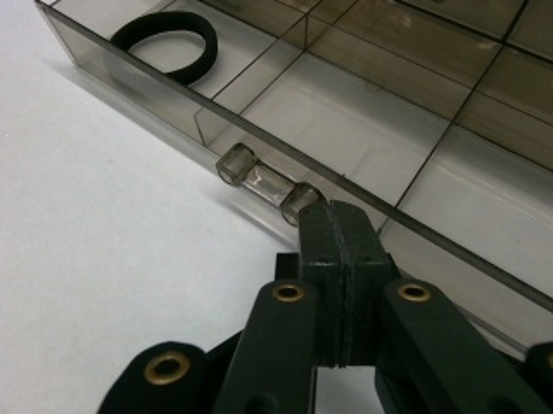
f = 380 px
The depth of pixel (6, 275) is 12.0 cm.
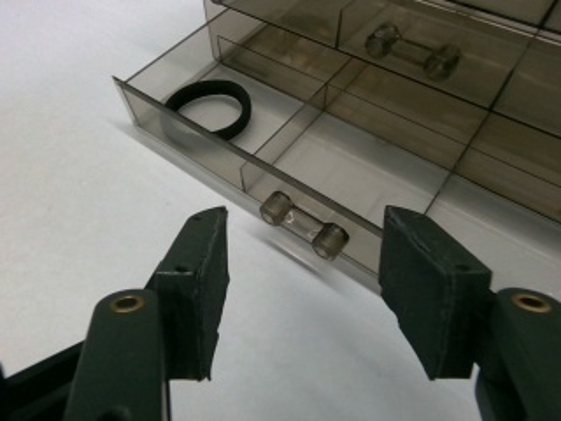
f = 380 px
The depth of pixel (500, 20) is 12.8 cm.
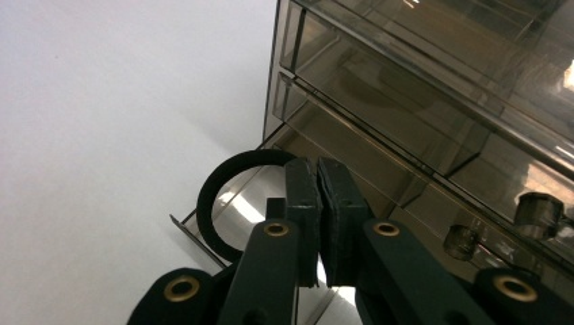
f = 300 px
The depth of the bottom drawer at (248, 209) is 16.8 cm.
